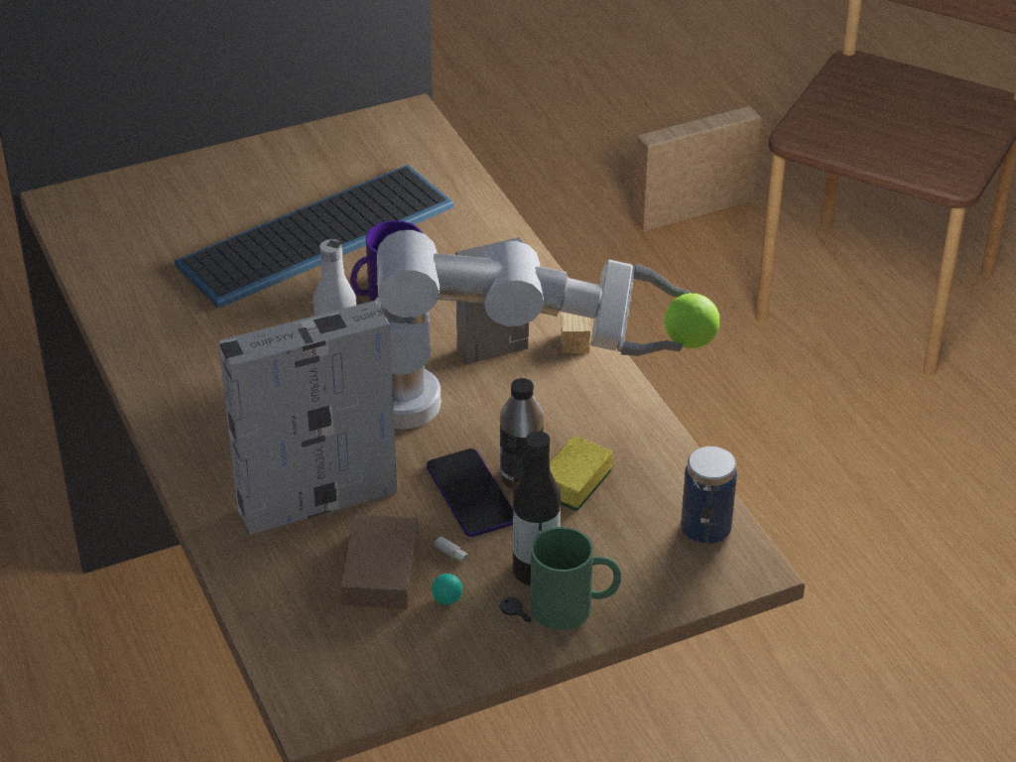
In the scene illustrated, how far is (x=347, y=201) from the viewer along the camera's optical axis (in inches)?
130.16

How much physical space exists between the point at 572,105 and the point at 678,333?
2.344 metres

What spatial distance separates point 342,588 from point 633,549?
39.1cm

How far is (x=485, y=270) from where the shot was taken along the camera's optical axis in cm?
282.6

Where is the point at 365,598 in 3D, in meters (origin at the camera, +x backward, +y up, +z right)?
(-2.662, -0.278, -0.182)

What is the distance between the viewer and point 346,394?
105.52 inches

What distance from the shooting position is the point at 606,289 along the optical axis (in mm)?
2869

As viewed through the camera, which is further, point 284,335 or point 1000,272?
point 1000,272

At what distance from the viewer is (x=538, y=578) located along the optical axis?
8.533 feet

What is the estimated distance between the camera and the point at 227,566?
8.940 ft

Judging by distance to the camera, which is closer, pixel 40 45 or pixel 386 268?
pixel 386 268

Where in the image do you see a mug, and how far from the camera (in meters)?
(566, 577), 2.580 meters

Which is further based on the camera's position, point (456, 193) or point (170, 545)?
point (170, 545)

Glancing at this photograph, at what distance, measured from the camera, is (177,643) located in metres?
3.791

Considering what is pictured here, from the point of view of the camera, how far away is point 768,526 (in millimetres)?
4023

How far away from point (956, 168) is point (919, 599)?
2.875 feet

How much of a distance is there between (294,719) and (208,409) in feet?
1.934

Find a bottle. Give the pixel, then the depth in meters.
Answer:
[534,503], 2.606 meters

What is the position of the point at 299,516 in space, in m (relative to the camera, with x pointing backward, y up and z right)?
(-2.783, -0.181, -0.279)
